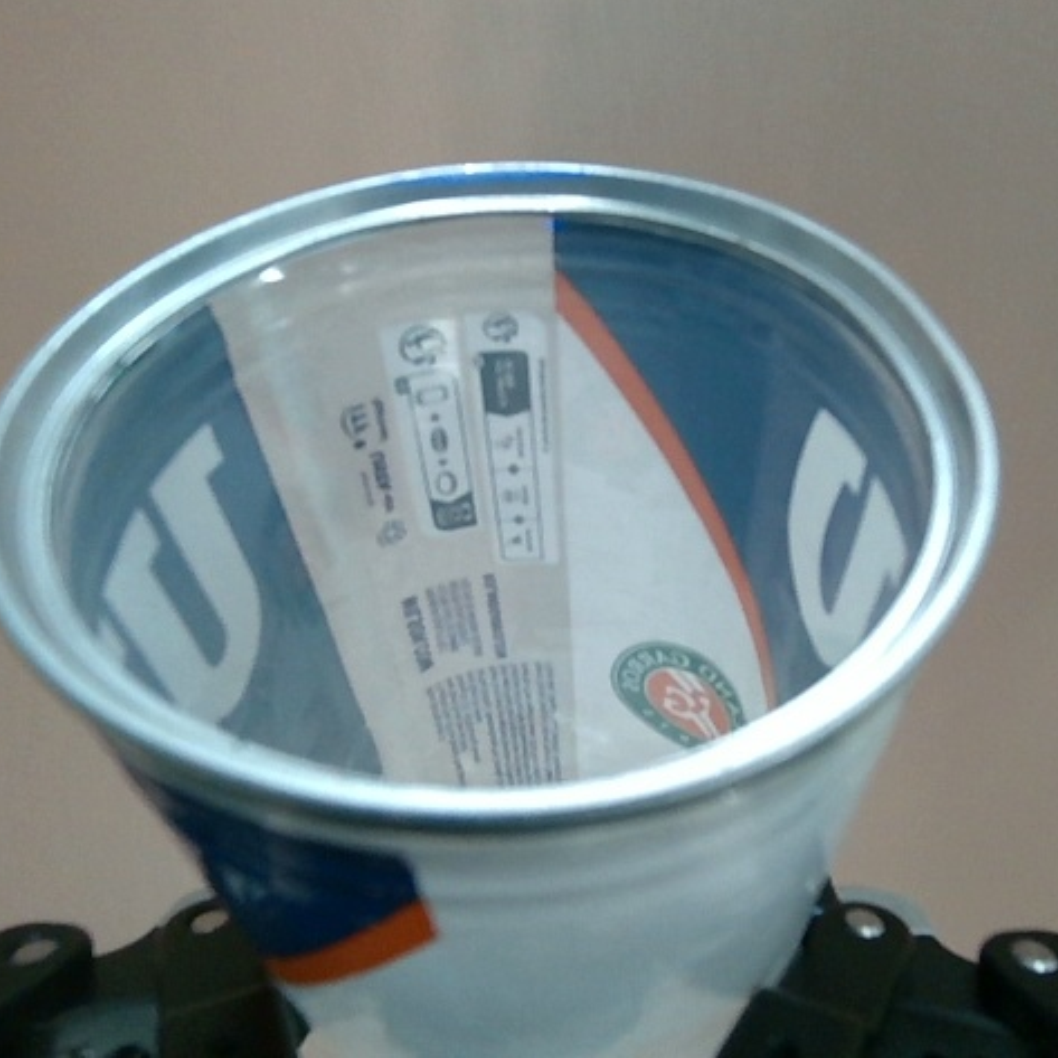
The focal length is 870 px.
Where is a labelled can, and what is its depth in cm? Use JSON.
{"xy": [490, 533], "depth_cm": 16.5}
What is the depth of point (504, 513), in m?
0.163
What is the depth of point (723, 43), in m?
0.252
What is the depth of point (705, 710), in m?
0.176
